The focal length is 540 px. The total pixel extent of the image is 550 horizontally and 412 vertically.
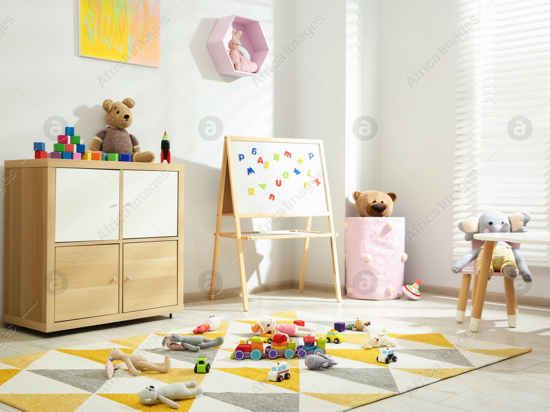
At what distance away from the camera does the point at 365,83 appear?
420 centimetres

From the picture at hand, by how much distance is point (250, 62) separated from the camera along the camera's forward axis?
3888mm

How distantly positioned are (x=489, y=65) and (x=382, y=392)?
9.03 ft

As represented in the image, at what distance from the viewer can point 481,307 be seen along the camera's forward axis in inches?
108

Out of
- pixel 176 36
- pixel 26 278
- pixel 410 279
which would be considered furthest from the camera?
pixel 410 279

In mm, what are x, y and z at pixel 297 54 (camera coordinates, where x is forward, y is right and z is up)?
(4360, 184, 1221)

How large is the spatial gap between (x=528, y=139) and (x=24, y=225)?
3078mm

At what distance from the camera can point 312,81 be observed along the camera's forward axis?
4.27 meters

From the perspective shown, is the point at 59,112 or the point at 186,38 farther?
the point at 186,38

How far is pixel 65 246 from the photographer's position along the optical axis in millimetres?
2645

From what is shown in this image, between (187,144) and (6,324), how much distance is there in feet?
4.98

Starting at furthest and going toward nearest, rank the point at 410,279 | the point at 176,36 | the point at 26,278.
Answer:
the point at 410,279 > the point at 176,36 > the point at 26,278

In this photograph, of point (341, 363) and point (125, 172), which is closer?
point (341, 363)

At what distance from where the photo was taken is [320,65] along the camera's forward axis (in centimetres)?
420

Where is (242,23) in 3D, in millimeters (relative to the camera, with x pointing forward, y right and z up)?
(3935, -231, 1320)

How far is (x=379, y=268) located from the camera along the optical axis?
12.5ft

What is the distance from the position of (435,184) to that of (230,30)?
1.85m

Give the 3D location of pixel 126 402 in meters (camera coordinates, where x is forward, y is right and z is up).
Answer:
(1.74, -0.47, -0.63)

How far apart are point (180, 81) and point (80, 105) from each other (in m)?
0.73

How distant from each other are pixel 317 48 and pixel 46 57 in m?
2.06

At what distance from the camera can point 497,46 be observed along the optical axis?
3698 millimetres

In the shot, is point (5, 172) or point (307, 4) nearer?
point (5, 172)

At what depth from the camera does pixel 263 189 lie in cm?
361
